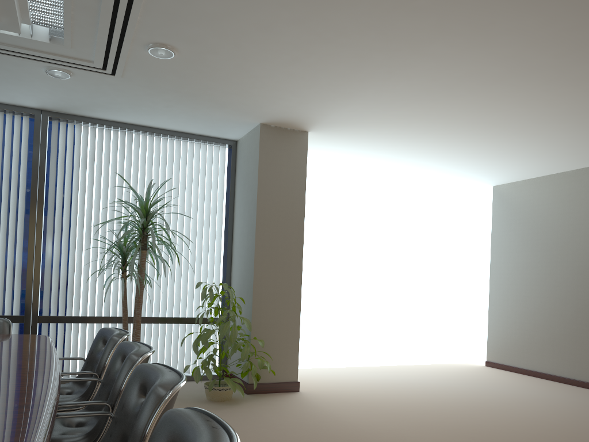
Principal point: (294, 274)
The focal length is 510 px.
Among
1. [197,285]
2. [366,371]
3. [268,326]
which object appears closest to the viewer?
[197,285]

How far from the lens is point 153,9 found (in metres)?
3.37

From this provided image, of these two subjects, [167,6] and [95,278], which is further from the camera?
[95,278]

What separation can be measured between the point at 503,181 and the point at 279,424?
5.83 m

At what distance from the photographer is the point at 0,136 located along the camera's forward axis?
549 centimetres

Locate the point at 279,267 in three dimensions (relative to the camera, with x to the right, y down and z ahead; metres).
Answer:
(-0.17, -0.08, 5.81)

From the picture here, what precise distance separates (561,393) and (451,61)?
4.58m

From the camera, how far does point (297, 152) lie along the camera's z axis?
19.3 feet

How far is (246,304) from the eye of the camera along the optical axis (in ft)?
19.2

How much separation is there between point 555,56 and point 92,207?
4877 mm

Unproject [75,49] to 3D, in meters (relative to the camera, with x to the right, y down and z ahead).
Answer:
(-1.75, -1.79, 4.03)

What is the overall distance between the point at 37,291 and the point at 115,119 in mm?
2117

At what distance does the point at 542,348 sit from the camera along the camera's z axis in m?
7.56

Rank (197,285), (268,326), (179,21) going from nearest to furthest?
(179,21) → (197,285) → (268,326)

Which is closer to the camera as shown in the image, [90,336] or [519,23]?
[519,23]

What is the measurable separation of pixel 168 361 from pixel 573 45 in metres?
5.16

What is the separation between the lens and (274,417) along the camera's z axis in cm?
474

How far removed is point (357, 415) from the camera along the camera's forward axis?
16.3 ft

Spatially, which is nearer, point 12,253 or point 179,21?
point 179,21

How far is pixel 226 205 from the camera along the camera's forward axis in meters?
6.54

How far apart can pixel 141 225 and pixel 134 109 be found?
50.0 inches

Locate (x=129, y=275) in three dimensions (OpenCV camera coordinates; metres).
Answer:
(-1.71, 0.00, 5.25)

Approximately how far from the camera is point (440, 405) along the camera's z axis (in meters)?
5.52
